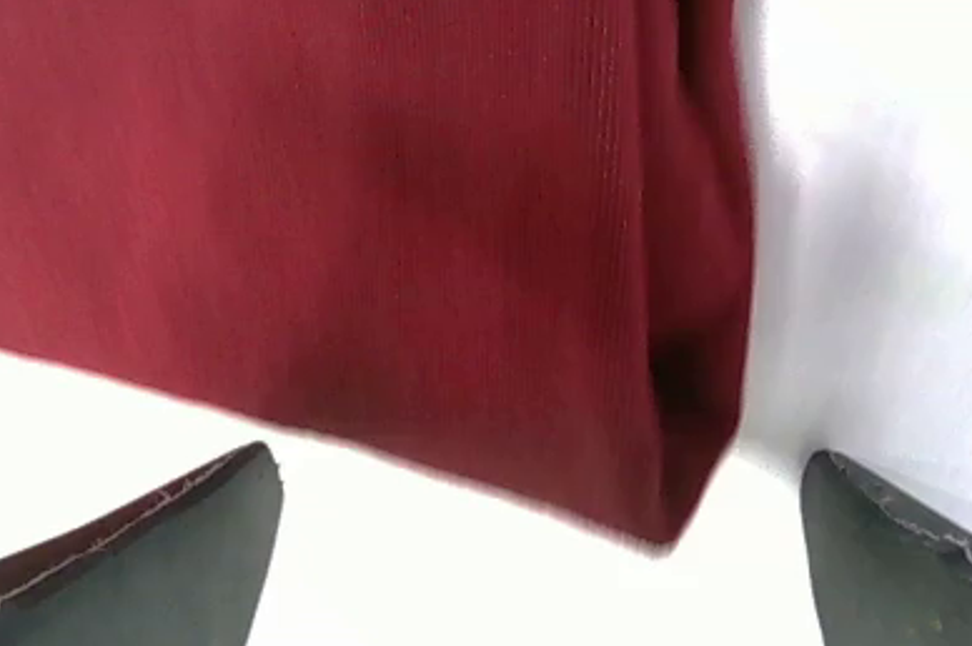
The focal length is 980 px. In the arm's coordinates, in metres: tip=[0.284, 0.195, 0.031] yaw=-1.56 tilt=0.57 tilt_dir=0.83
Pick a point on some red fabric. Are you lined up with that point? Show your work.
Red fabric: at (274, 83)
Spot straight below the gripper: (537, 472)
Gap right in the picture ≈ -0.038 m
Gap up in the picture ≈ 0.055 m
Picture right, in the arm's axes = (cos(yaw), sin(yaw)) = (cos(-1.56), sin(-1.56)) = (0.011, -1.000)
Picture up, in the arm's axes = (-sin(yaw), cos(yaw)) = (1.000, 0.011)
Move = gap right × picture right + gap up × picture up = -0.038 × (0.011, -1.000) + 0.055 × (1.000, 0.011) = (0.055, 0.039) m
Target = tip + move = (0.284, 0.195) + (0.055, 0.039) = (0.339, 0.234) m
Distance to move = √(0.055² + 0.039²) = 0.067 m
Lined up (within 0.02 m)? 0.067 ≥ 0.02, so no
